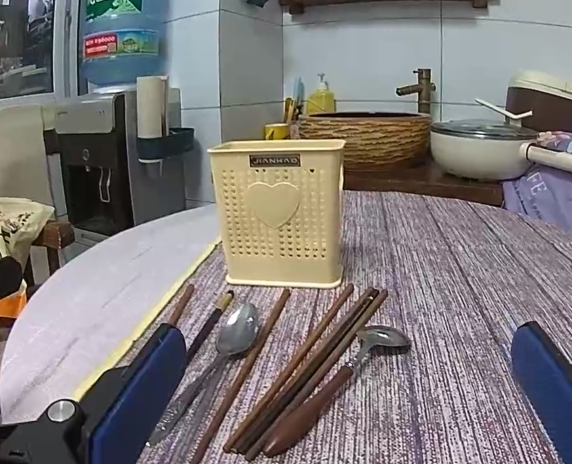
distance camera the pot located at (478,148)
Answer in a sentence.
Looking through the camera, the pot located at (478,148) is about 81.8 cm away.
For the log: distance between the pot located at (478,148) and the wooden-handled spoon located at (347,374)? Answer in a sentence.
The actual distance between the pot located at (478,148) and the wooden-handled spoon located at (347,374) is close to 72.1 cm.
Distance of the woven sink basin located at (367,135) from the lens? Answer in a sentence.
The distance from the camera to the woven sink basin located at (367,135) comes out to 95.9 cm.
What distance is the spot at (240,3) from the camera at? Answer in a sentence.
The spot at (240,3) appears at a camera distance of 113.2 cm.
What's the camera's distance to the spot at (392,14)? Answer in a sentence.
From where the picture was taken, the spot at (392,14) is about 119.7 cm away.
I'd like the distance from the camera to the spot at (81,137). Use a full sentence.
The distance from the camera to the spot at (81,137) comes out to 106.4 cm.
